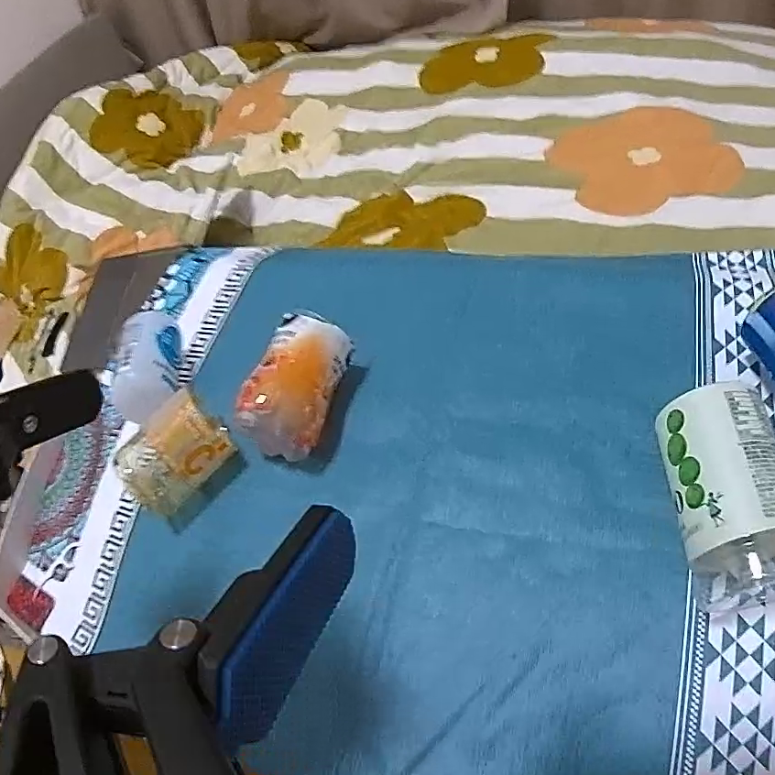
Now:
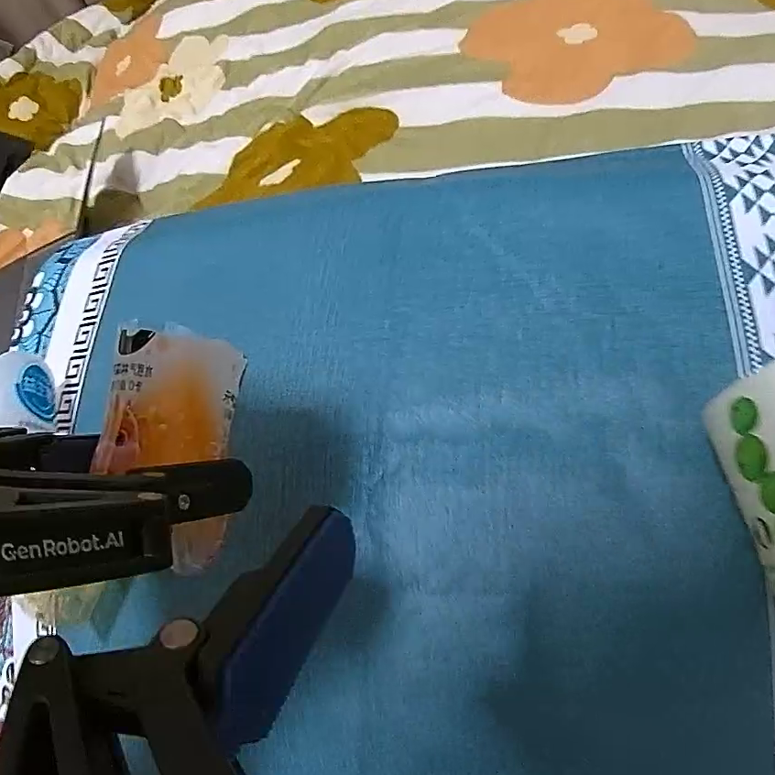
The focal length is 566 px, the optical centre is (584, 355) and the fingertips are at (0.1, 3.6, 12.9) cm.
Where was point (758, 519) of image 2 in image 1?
[676, 492]
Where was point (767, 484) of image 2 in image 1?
[683, 466]
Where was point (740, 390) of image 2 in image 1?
[675, 404]
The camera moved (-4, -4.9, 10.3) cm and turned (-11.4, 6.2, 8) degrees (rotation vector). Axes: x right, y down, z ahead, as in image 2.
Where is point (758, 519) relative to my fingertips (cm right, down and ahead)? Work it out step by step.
In image 1: (676, 492)
Lens distortion: small
Without the rotation = (676, 492) rotated by (11.4, -6.2, -8) degrees = (622, 367)
Parallax in y = 367 − 519 = -152 px
Pixels from centre = 367 − 355 = 12 px
Depth = (focal length × move down − pixels from centre × move ahead) ÷ parallax = (566 × (-4.9) − 12 × 10.3) ÷ (-152) = (-2773.4 − 123.6) ÷ (-152) = -2897 ÷ (-152) = 19.1 cm
Right of the camera ≈ 6.2 cm
Down from the camera ≈ 5.9 cm
Offset = (right, down, depth) − fingertips = (6.2, 5.9, 19.1) − (0.1, 3.6, 12.9) = (6.1, 2.3, 6.2) cm
Is that point where the fingertips would close? no
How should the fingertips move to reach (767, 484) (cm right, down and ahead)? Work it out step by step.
In image 1: (683, 466)
Lens distortion: small
Without the rotation = (683, 466) rotated by (11.4, -6.2, -8) degrees = (626, 341)
Parallax in y = 341 − 484 = -143 px
Pixels from centre = 341 − 355 = -14 px
Depth = (focal length × move down − pixels from centre × move ahead) ÷ parallax = (566 × (-4.9) − (-14) × 10.3) ÷ (-143) = (-2773.4 − (-144.2)) ÷ (-143) = -2629.2 ÷ (-143) = 18.4 cm
Right of the camera ≈ 6.3 cm
Down from the camera ≈ 4.4 cm
Offset = (right, down, depth) − fingertips = (6.3, 4.4, 18.4) − (0.1, 3.6, 12.9) = (6.2, 0.8, 5.5) cm
Is that point where the fingertips would close? no
